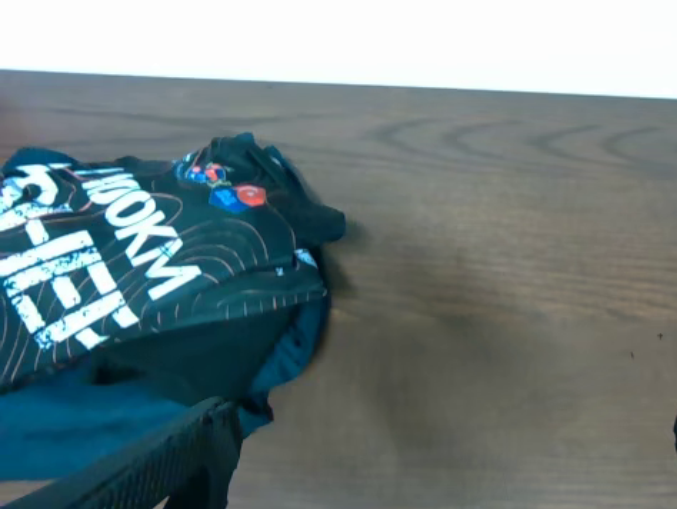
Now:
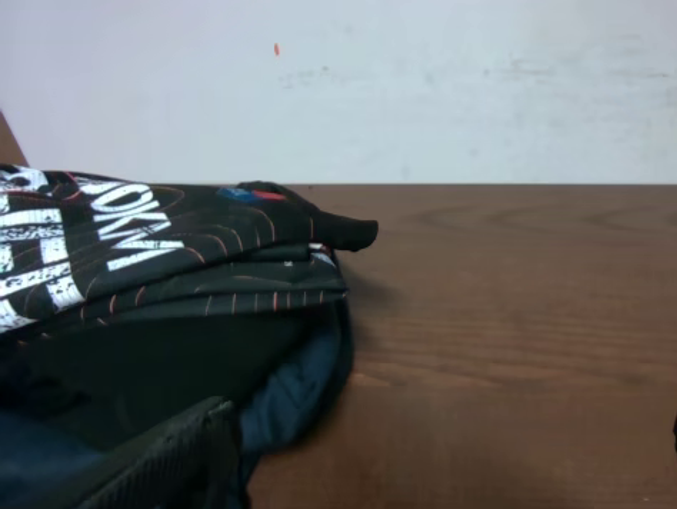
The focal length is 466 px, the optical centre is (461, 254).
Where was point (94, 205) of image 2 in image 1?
[109, 216]
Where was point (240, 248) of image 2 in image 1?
[243, 268]
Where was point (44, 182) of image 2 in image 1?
[55, 188]
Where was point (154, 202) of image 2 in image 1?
[159, 212]
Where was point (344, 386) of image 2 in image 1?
[327, 324]
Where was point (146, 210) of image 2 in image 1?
[156, 224]
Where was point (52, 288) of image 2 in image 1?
[116, 316]
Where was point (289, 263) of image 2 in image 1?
[280, 271]
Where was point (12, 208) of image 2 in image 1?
[50, 235]
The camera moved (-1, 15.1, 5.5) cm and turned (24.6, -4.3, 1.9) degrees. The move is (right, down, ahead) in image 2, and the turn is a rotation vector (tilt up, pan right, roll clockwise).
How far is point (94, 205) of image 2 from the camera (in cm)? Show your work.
In image 1: (109, 216)
Lens distortion: small
With the camera's turn undone = (109, 216) rotated by (-24.6, 4.3, -1.9) degrees = (144, 431)
Shift in y = 431 - 205 = 226 px
Pixels from centre = 431 - 254 = 177 px
Depth = (focal length × move down - pixels from centre × move ahead) / shift = (466 × 15.1 - 177 × 5.5) / 226 = (7036.6 - 973.5) / 226 = 6063.1 / 226 = 26.8 cm
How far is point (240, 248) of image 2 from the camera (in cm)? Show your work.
In image 1: (243, 268)
Lens distortion: small
With the camera's turn undone = (243, 268) rotated by (-24.6, 4.3, -1.9) degrees = (266, 488)
Shift in y = 488 - 248 = 240 px
Pixels from centre = 488 - 254 = 234 px
Depth = (focal length × move down - pixels from centre × move ahead) / shift = (466 × 15.1 - 234 × 5.5) / 240 = (7036.6 - 1287) / 240 = 5749.6 / 240 = 24.0 cm
